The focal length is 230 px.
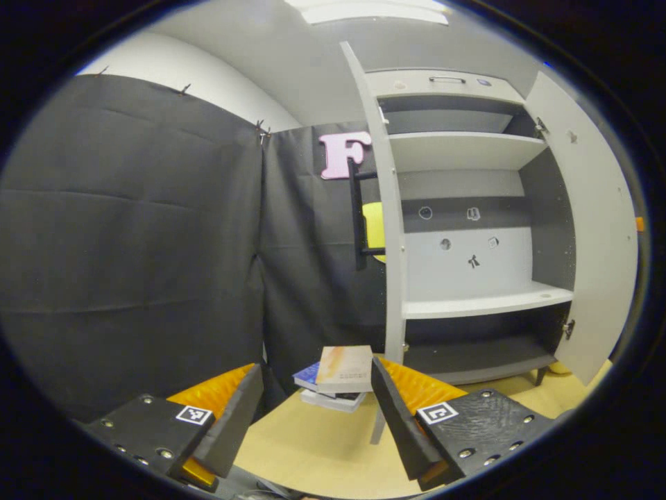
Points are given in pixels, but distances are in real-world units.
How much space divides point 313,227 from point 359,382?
738mm

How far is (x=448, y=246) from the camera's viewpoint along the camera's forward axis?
677 millimetres

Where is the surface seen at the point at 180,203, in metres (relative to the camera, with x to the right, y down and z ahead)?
(-0.582, -0.211, 0.694)

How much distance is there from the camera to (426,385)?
9.5 cm

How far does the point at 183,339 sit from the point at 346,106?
3429 millimetres

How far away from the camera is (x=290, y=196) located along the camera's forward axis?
1.041 m

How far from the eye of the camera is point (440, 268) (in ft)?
2.244

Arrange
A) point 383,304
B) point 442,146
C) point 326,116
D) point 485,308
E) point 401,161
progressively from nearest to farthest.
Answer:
1. point 485,308
2. point 442,146
3. point 401,161
4. point 383,304
5. point 326,116

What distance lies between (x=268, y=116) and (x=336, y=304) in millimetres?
2518

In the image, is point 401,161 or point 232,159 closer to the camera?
point 401,161

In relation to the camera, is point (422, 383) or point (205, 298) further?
point (205, 298)

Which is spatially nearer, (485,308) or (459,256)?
(485,308)

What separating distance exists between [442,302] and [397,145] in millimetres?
490

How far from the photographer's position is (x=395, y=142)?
0.504 metres

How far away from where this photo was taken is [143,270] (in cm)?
53.8

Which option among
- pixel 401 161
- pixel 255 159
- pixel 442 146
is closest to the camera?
pixel 442 146

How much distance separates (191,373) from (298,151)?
127.1cm

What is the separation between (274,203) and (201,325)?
72.4 cm

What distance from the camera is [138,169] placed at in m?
0.517

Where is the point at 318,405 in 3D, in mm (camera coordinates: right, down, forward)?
(-29, 528, 513)

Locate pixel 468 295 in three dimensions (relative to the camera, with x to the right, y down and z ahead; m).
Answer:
(0.472, 0.173, 0.649)

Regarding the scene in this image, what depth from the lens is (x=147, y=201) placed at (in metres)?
0.563

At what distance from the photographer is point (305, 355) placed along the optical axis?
0.980 metres
